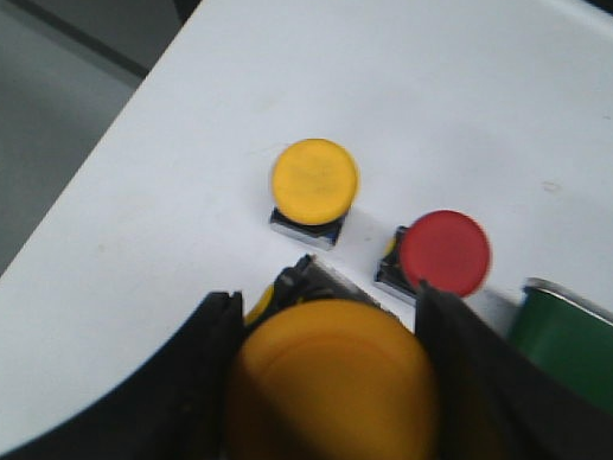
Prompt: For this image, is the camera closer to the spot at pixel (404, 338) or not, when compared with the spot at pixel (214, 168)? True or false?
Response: True.

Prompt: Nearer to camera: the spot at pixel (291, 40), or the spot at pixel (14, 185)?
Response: The spot at pixel (291, 40).

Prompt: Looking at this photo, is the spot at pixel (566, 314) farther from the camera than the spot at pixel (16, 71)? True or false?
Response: False.

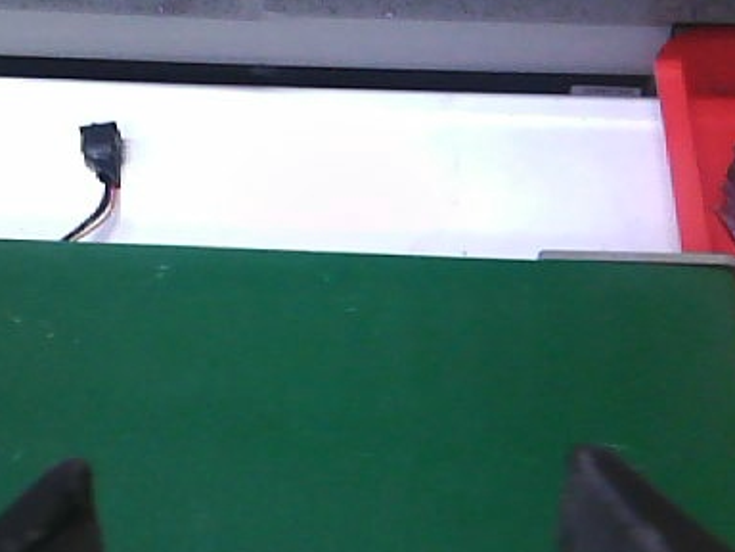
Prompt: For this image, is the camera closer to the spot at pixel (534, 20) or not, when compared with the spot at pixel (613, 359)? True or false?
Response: False.

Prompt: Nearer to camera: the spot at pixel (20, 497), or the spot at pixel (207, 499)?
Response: The spot at pixel (20, 497).

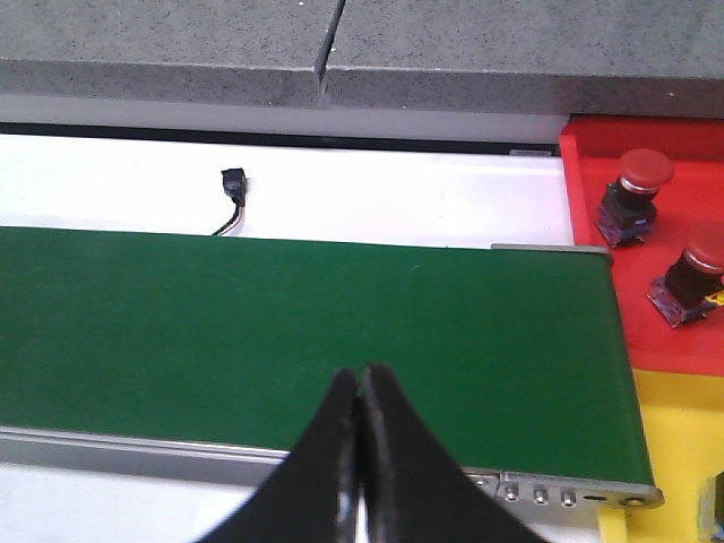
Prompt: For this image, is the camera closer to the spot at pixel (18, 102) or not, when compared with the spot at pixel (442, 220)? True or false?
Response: False.

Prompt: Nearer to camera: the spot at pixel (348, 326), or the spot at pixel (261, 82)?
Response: The spot at pixel (348, 326).

